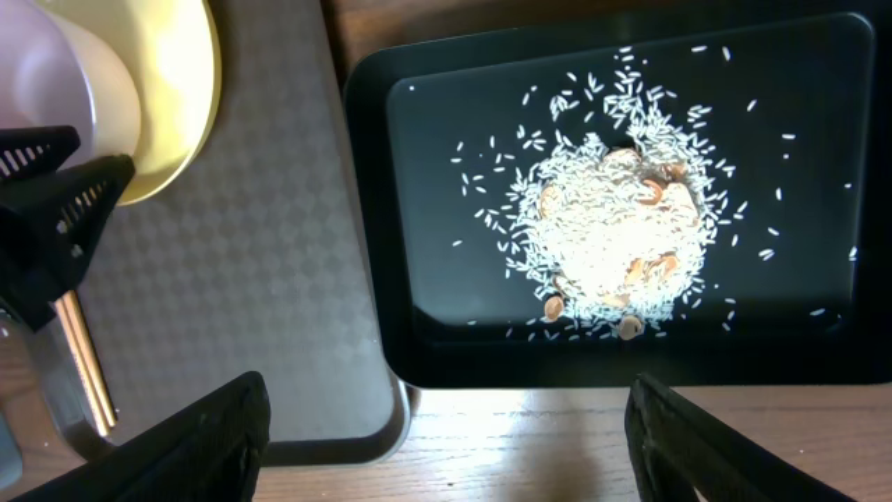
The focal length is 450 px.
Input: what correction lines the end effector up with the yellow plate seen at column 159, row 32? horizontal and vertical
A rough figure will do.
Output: Left: 17 centimetres / up: 8 centimetres
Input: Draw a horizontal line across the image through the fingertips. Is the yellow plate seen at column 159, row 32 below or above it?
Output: Above
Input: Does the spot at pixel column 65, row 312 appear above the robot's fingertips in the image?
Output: Yes
